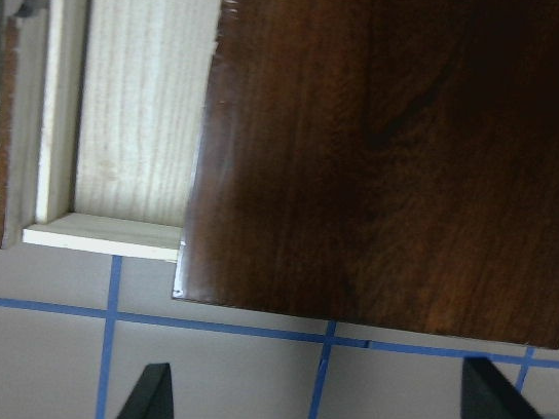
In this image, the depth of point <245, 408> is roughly 0.556 metres.
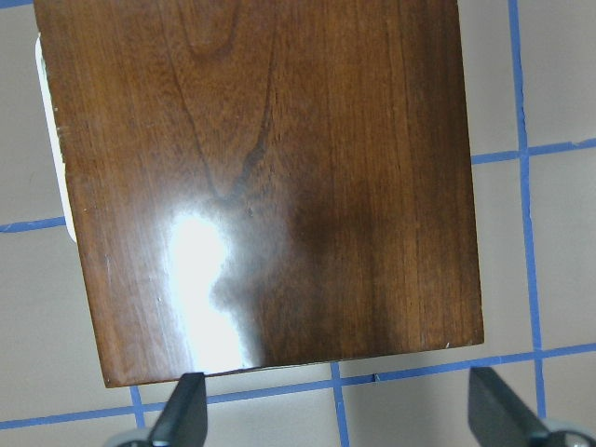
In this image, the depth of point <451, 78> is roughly 0.269 metres.
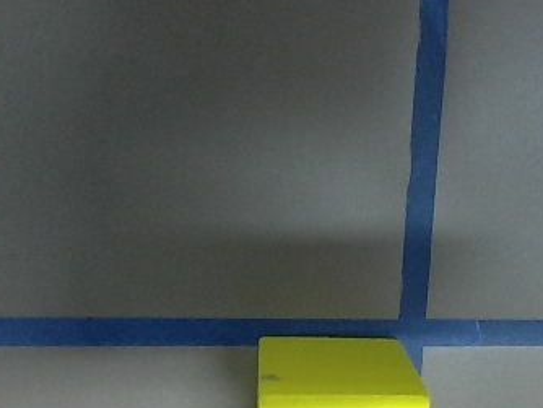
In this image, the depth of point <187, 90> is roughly 0.244 metres.
